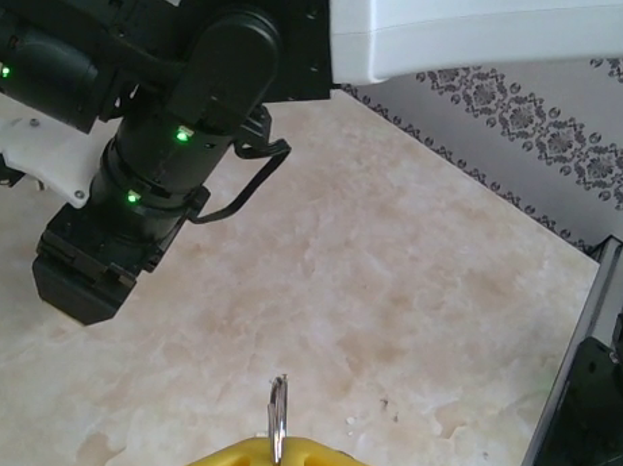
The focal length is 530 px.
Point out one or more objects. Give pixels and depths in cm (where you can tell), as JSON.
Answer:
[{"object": "marbled beige table", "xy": [416, 295], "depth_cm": 57.3}, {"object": "grey metal oval keyring", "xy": [277, 409]}]

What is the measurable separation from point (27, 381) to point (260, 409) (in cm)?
18.4

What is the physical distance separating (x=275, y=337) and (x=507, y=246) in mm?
344

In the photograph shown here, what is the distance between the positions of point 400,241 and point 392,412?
21.6cm

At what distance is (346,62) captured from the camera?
22.5 centimetres

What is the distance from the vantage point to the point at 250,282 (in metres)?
0.515

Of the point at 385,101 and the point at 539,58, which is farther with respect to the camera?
the point at 385,101

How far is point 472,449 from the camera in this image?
1.543 feet

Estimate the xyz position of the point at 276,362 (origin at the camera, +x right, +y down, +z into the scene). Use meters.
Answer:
(-0.031, 0.115, 0.465)

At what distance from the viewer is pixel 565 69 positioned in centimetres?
69.4

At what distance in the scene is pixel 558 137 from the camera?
0.736 m

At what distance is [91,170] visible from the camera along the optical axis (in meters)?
0.305

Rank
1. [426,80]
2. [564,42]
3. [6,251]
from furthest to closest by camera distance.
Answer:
[426,80] → [6,251] → [564,42]

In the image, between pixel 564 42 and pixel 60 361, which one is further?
pixel 60 361

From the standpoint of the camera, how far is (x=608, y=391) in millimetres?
486

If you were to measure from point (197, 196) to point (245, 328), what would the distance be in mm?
196

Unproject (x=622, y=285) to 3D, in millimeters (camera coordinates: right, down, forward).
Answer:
(393, 68, 696)

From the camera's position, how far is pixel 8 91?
0.237 metres
